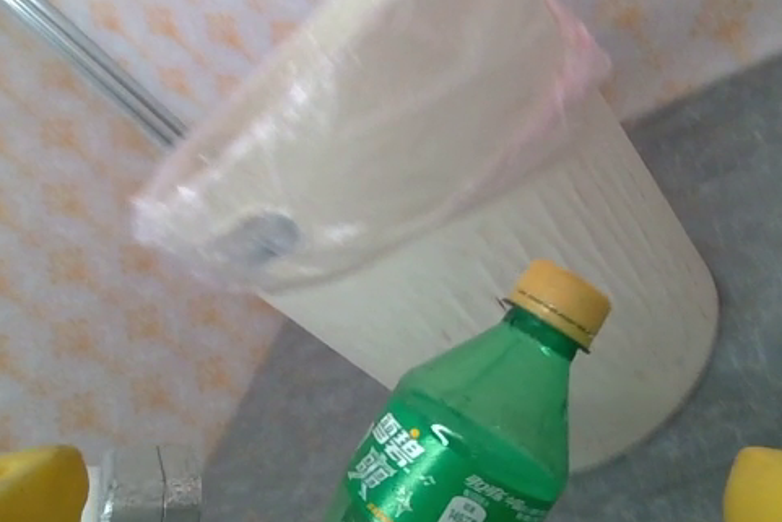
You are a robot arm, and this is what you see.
<question>Which has less clearance from the photo's bottom edge, the orange cap near column 553, row 293 or the green bottle near column 456, row 475?</question>
<answer>the green bottle</answer>
<question>If you swept your eyes up from the bottom edge of the picture, which of the green bottle near column 456, row 475 or the orange cap near column 553, row 293 would you come to first?</question>
<answer>the green bottle</answer>
